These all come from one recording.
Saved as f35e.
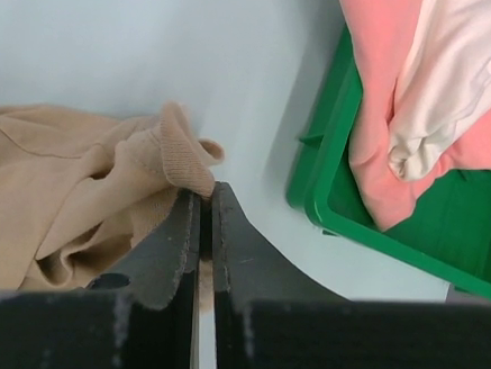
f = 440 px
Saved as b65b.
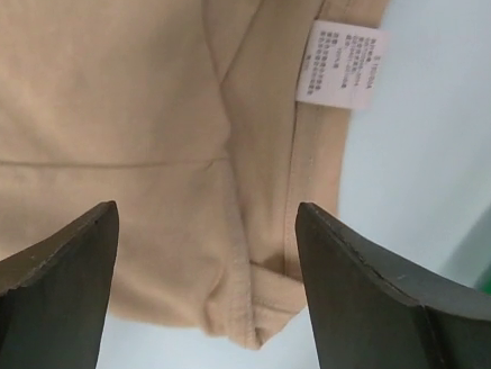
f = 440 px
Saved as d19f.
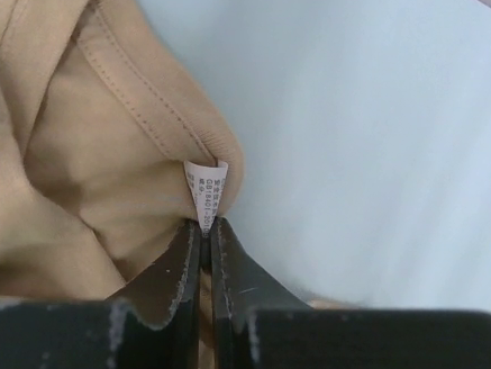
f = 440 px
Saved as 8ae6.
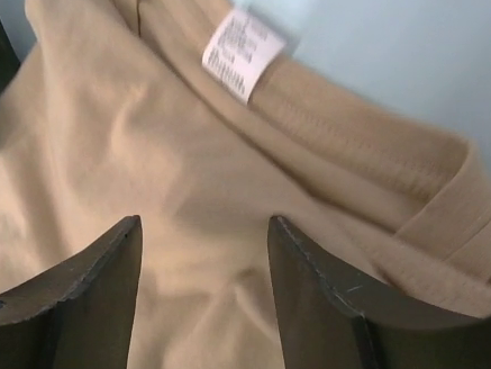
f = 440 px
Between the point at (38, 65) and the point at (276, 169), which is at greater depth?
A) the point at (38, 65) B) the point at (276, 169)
A)
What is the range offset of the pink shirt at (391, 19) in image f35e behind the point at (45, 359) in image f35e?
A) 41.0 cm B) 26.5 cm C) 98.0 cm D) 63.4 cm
B)
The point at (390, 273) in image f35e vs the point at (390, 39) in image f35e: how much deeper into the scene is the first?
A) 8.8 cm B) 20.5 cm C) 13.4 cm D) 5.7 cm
A)
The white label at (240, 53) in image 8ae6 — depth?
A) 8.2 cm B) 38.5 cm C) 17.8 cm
C)
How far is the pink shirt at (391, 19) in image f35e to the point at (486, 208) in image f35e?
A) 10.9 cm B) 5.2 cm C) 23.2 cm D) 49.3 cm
C)
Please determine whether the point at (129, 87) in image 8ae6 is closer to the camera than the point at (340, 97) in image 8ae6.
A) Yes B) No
B)
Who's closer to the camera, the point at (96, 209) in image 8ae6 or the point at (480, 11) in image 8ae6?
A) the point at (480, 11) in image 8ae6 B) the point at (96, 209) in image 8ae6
A)
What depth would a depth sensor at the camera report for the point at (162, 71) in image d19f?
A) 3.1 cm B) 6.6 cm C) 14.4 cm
C)
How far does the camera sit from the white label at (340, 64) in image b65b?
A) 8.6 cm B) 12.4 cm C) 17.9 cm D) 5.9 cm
C)
